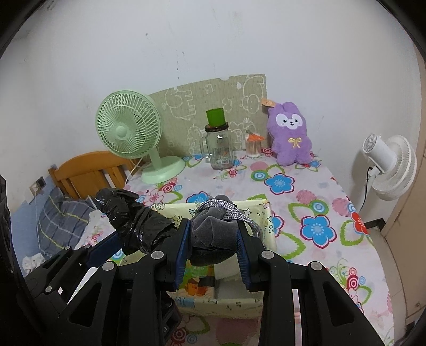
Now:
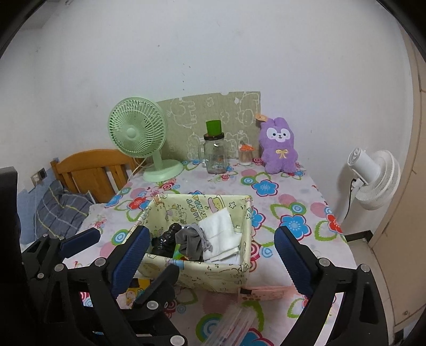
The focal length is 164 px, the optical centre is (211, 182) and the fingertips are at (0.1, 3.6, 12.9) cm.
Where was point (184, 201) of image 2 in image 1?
[186, 212]
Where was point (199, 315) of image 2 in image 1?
[212, 345]
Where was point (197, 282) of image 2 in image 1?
[213, 314]
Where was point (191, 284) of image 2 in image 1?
[204, 314]
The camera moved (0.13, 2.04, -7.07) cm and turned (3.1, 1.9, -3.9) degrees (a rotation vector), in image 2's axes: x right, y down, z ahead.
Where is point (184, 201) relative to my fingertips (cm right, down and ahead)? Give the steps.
Match in image 1: (186, 212)
Lens distortion: small
Corrected for the turn = (186, 212) rotated by (-3.1, -1.9, 3.9) degrees = (178, 219)
Parallax in y = 219 - 201 = 18 px
Pixels from centre = 219 - 182 = 37 px
Depth = (focal length * move down - pixels from centre * move ahead) / parallax = (164 * 2.04 - 37 * (-7.07)) / 18 = (334.56 - (-261.59)) / 18 = 596.15 / 18 = 33.1 cm
Right of the camera ≈ -5.5 cm
Down from the camera ≈ 4.0 cm
Offset = (right, down, depth) - fingertips = (-5.5, 4.0, 33.1) - (0.1, 3.6, 12.9) = (-5.6, 0.4, 20.2) cm
Is that point where the fingertips would close? no
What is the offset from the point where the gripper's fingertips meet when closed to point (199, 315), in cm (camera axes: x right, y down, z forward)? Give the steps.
Match in image 1: (212, 345)
Lens distortion: too large to triangulate
Estimated depth ≈ 20.0 cm
Right of the camera ≈ -2.0 cm
Down from the camera ≈ 21.4 cm
Offset = (right, down, depth) - fingertips = (-2.0, 21.4, 20.0) - (0.1, 3.6, 12.9) = (-2.1, 17.8, 7.1) cm
Is that point where the fingertips would close? no
